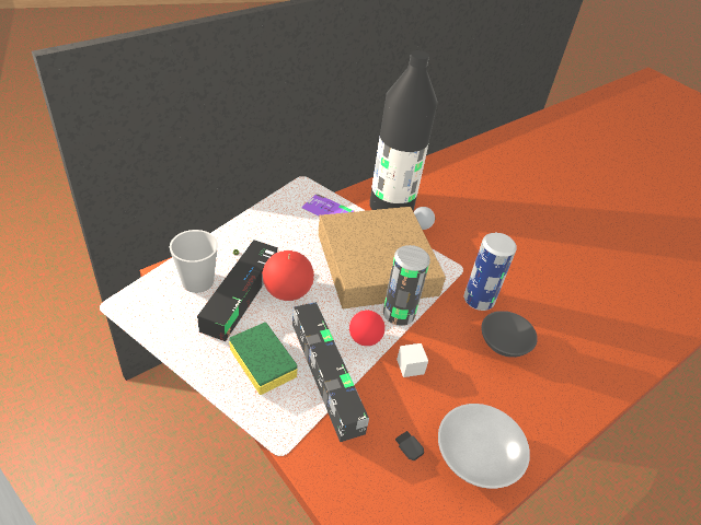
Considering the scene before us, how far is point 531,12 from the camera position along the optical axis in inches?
68.03

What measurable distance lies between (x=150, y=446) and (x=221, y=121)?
2.628ft

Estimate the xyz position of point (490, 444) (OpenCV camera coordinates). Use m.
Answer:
(0.191, 0.250, 0.835)

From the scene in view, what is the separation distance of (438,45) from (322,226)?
75.9 centimetres

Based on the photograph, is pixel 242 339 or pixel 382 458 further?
pixel 242 339

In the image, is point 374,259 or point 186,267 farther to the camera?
point 374,259

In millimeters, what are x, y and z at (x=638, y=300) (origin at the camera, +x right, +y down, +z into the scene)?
(505, 66, 1070)

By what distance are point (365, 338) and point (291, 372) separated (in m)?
0.120

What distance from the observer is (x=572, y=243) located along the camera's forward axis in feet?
3.816

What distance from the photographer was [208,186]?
137.0cm

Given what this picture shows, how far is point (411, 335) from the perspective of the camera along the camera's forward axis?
96.4 cm

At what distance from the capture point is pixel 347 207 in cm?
117.2

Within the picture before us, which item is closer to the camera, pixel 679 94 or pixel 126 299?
pixel 126 299

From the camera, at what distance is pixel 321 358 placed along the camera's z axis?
86.0cm

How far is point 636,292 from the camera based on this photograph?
108.4 centimetres

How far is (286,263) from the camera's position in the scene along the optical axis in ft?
3.093

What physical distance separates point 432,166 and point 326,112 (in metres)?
0.322
